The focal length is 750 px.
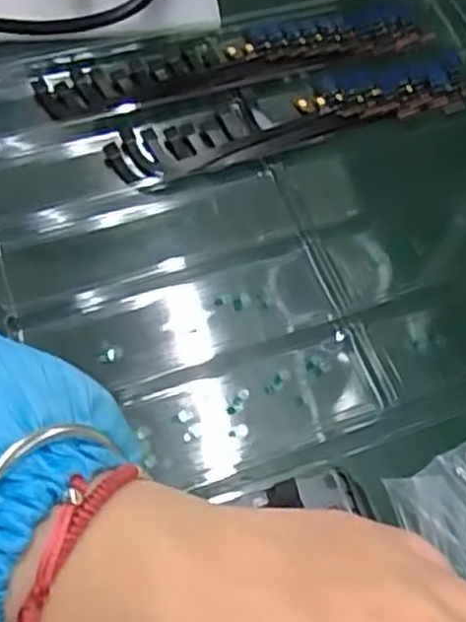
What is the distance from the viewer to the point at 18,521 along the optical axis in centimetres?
17.6

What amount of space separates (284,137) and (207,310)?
3.63 inches

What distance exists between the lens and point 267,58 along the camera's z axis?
355mm

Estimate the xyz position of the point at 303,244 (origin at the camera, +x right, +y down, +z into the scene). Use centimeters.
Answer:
(3.0, -2.7, 30.6)

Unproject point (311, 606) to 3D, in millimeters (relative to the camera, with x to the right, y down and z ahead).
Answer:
(18, 66, 167)

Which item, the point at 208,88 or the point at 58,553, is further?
the point at 208,88

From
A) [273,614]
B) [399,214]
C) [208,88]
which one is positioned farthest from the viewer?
[208,88]

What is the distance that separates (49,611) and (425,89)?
0.281 m

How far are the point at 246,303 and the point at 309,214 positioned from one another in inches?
1.98

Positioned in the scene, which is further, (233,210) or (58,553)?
(233,210)

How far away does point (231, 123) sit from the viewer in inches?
13.24

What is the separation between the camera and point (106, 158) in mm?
329

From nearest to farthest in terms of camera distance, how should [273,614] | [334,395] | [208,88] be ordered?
[273,614], [334,395], [208,88]

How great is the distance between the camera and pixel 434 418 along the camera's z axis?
0.275 m

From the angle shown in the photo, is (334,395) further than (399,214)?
No

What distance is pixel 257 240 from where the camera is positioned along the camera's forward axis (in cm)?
30.8

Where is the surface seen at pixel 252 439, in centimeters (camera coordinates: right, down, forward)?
(0.7, 4.6, 26.9)

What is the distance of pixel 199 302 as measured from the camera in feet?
0.969

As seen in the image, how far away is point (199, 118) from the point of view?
1.101ft

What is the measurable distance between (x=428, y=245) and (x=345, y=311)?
0.048 m

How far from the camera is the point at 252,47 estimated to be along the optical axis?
35.8 cm

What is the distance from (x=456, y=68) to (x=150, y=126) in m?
0.151

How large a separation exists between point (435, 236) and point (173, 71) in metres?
0.145
